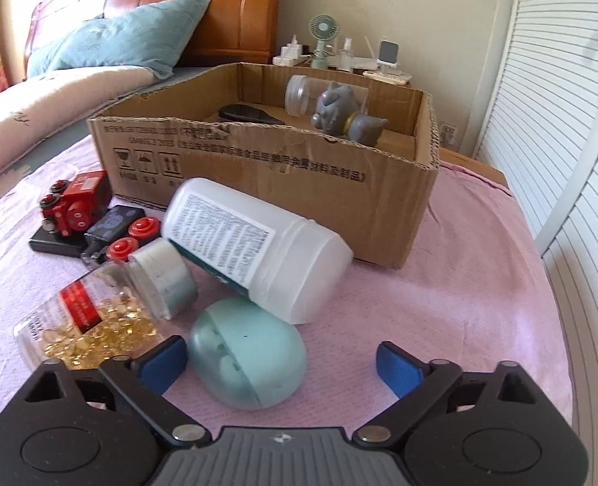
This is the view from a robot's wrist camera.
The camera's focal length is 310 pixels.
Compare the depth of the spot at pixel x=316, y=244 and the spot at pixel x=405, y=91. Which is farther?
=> The spot at pixel x=405, y=91 sits farther back.
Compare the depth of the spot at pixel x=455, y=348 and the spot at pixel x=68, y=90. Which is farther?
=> The spot at pixel x=68, y=90 sits farther back.
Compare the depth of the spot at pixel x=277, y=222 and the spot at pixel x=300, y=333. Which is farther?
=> The spot at pixel x=300, y=333 sits farther back.
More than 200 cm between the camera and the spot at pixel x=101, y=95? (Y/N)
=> N
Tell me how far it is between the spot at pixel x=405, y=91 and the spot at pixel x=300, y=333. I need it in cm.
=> Approximately 31.3 cm.
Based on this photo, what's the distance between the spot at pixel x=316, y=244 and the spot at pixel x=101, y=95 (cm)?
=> Looks like 87.5 cm.
